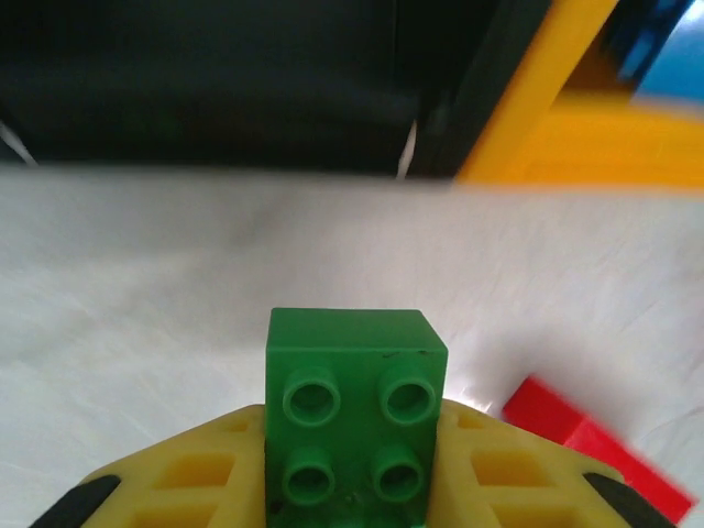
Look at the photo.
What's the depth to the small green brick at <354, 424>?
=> 7.7 centimeters.
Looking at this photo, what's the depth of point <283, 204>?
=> 14.2 centimeters.
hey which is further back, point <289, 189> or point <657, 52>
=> Point <289, 189>.
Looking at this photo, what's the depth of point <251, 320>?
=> 14.6 centimeters.
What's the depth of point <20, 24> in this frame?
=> 10.2 centimeters.
